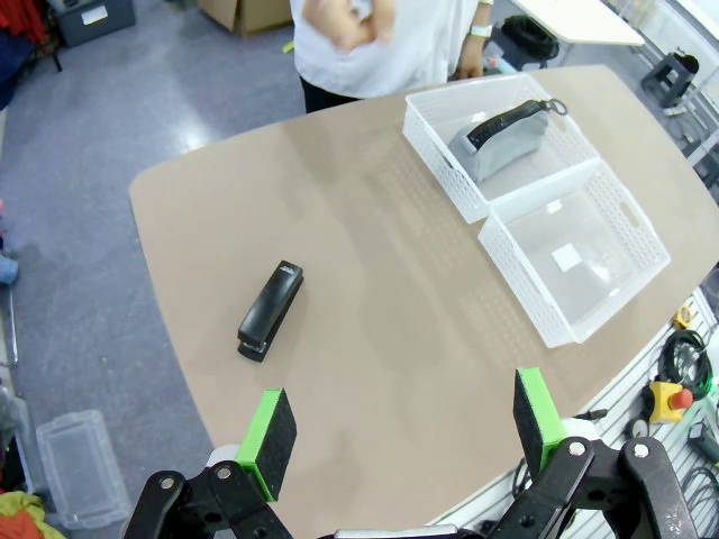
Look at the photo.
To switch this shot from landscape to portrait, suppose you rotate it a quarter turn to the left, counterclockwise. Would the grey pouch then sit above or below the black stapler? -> Above.
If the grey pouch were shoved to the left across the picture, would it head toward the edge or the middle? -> The middle.
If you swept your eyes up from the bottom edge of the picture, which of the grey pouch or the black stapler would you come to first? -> The black stapler.
